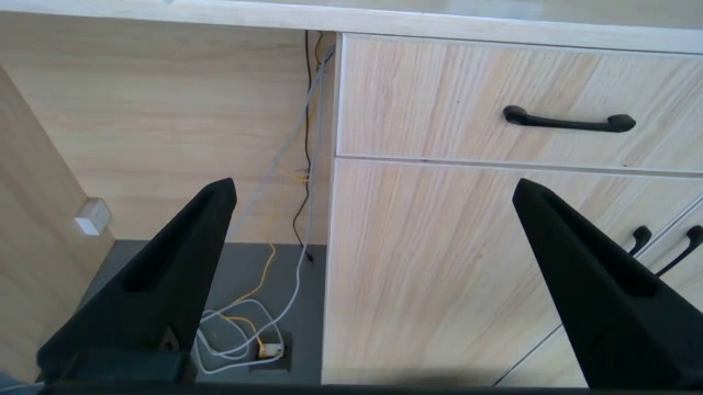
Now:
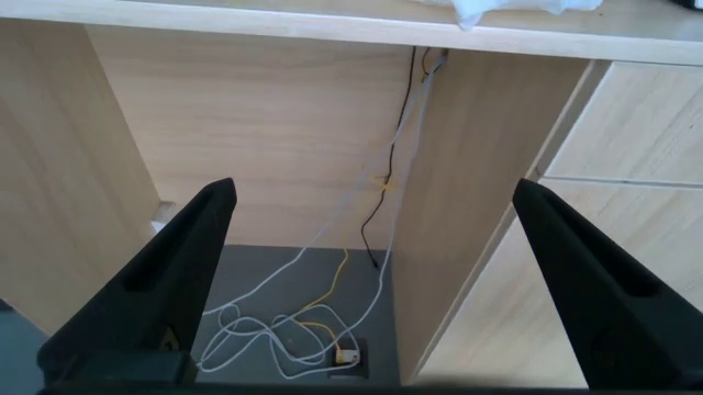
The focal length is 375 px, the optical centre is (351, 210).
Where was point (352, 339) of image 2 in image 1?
[277, 333]
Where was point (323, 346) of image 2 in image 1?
[246, 340]
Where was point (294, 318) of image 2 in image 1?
[222, 313]
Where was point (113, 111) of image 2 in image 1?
[14, 104]
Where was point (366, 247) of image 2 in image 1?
[298, 241]
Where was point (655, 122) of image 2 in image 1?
[418, 96]
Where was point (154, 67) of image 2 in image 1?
[50, 59]
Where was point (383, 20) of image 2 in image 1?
out of view
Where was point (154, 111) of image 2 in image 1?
[60, 104]
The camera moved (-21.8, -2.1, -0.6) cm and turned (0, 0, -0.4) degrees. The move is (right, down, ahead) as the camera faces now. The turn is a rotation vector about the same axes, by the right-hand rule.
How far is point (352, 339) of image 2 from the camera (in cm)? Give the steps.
Same point in image 1: (277, 333)
Lens distortion: small
Corrected for the turn = (277, 333) rotated by (0, 0, 0.4) degrees = (276, 332)
Parallax in x = 276 - 352 = -76 px
Pixels from centre = 276 - 351 = -75 px
Depth = (focal length × move right - pixels from centre × move ahead) / parallax = (375 × (-21.8) - (-75) × (-0.6)) / (-76) = (-8175 - 45) / (-76) = -8220 / (-76) = 108.2 cm
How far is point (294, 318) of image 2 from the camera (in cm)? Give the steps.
Same point in image 1: (222, 313)
Lens distortion: small
Corrected for the turn = (222, 313) rotated by (0, 0, 0.4) degrees = (221, 312)
Parallax in x = 221 - 294 = -73 px
Pixels from centre = 221 - 351 = -130 px
Depth = (focal length × move right - pixels from centre × move ahead) / parallax = (375 × (-21.8) - (-130) × (-0.6)) / (-73) = (-8175 - 78) / (-73) = -8253 / (-73) = 113.1 cm
